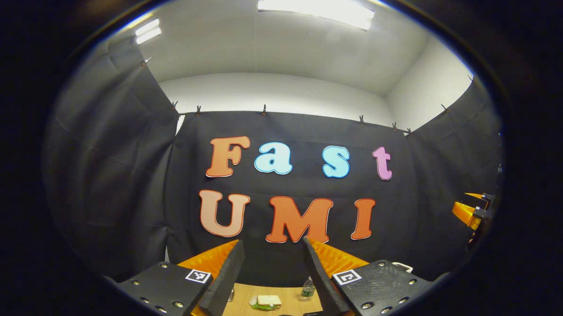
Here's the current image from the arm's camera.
Question: Which is the more faraway one, pixel (255, 256) or pixel (374, 157)?
Answer: Pixel (374, 157) lies farther out.

Question: Which is closer to the camera if you compare pixel (299, 207) and pixel (290, 96)?
Answer: Pixel (299, 207) is nearer.

Question: Need depth of pixel (267, 166) from the camera.
Answer: 33.6 inches.

Question: Please verify whether the lens is less than 69 inches from pixel (251, 146). Reply YES or NO.
Answer: YES

Question: What is the depth value of pixel (269, 122)?
Answer: I'd say 39.2 inches.

